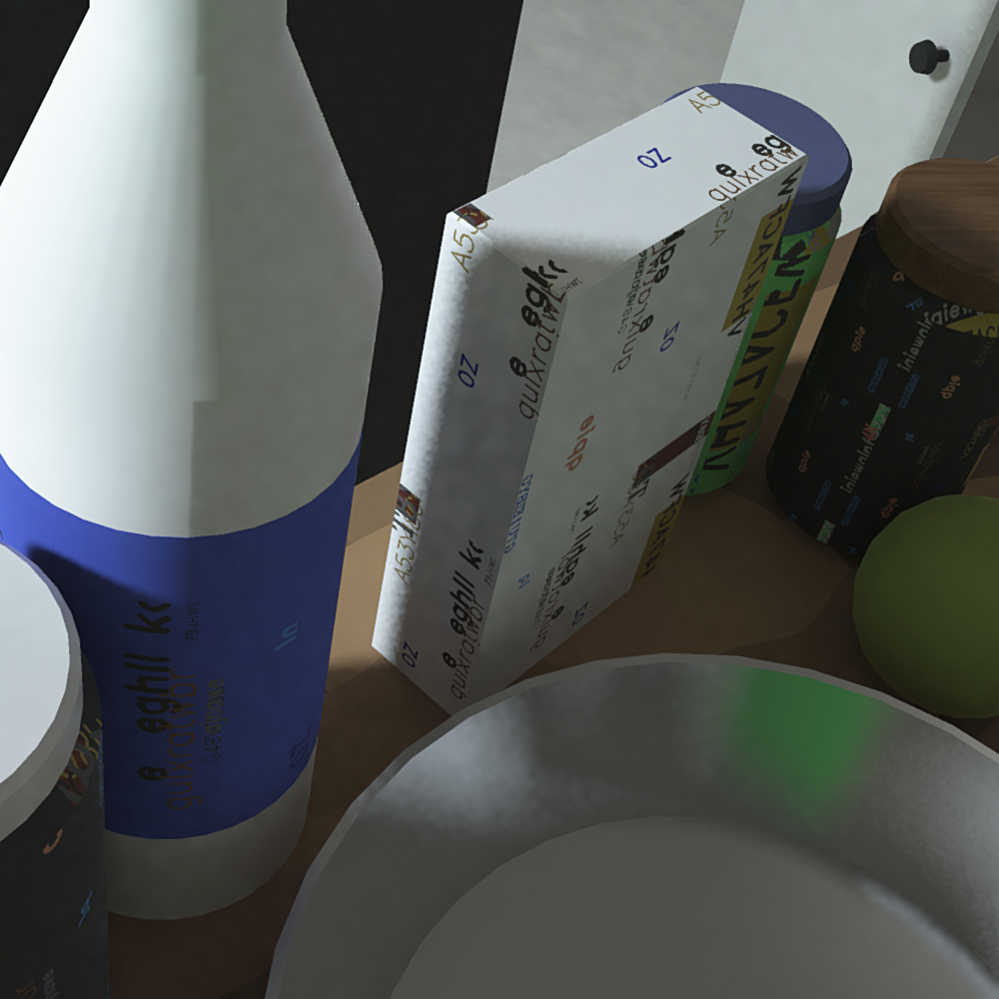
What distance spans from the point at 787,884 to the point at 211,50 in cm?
29.0

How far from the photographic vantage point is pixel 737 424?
1.693ft

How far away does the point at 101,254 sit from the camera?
0.861 ft

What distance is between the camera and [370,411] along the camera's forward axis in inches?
44.52

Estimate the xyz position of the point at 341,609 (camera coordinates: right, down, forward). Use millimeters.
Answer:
(-49, 34, 485)

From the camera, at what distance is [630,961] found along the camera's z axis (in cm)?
41.5

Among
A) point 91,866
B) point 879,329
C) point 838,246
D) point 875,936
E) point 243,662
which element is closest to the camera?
point 91,866

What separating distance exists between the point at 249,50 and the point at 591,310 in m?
0.125

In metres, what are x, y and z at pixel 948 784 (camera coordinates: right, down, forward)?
(0.124, 0.079, 0.435)

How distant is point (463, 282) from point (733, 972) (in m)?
0.197

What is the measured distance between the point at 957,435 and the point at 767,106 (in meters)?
0.117

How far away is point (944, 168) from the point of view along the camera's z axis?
48.0 centimetres

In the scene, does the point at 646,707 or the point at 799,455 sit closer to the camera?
the point at 646,707

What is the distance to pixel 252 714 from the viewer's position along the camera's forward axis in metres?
0.351

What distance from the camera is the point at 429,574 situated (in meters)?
0.436

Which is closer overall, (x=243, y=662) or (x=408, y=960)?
(x=243, y=662)

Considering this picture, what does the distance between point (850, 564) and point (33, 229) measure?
1.113 ft

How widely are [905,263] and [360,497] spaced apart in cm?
18.8

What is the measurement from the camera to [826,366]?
500 mm

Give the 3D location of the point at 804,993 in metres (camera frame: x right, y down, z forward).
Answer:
(0.081, 0.131, 0.417)

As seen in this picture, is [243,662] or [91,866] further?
[243,662]

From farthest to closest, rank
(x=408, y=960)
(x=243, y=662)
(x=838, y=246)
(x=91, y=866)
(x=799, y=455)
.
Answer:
(x=838, y=246)
(x=799, y=455)
(x=408, y=960)
(x=243, y=662)
(x=91, y=866)

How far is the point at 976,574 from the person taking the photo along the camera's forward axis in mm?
455
